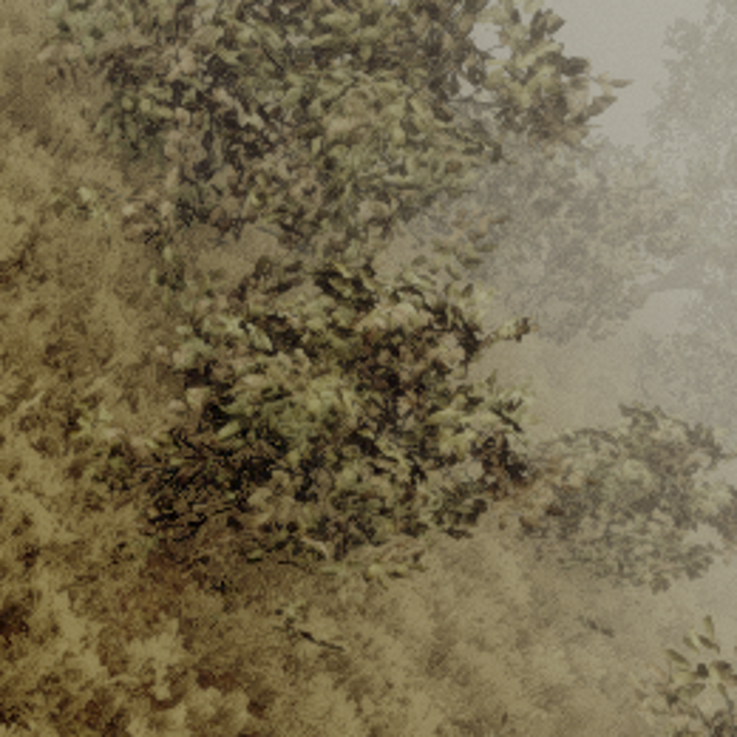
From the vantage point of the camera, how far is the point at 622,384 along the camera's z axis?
18.7 meters

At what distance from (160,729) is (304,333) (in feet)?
7.66

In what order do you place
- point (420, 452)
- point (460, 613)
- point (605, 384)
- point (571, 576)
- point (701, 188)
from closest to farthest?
point (420, 452)
point (460, 613)
point (571, 576)
point (605, 384)
point (701, 188)

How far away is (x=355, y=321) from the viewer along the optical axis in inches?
199

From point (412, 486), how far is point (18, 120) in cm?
503

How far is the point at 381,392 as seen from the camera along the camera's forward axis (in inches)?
217

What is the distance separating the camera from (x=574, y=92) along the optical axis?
8368mm

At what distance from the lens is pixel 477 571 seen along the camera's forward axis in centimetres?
824

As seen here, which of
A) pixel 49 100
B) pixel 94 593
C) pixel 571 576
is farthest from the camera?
pixel 571 576

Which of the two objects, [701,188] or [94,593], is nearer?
[94,593]

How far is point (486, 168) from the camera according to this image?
45.5 feet

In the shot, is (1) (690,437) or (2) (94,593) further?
(1) (690,437)

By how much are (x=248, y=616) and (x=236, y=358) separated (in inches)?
71.6

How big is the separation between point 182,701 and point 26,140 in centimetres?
499

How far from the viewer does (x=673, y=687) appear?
6341 millimetres

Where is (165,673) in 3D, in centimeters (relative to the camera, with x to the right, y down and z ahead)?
(-102, 155, 437)

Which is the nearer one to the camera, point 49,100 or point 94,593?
point 94,593

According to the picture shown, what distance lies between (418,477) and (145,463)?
5.93ft

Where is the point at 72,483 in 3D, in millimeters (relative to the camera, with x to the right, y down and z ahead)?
(-1642, 626, 4831)

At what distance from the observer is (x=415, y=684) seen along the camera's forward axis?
612cm

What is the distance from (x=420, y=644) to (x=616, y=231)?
35.6ft

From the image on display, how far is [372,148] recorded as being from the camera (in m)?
6.82

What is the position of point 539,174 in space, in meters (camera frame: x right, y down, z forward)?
(2.31, -2.65, 15.00)
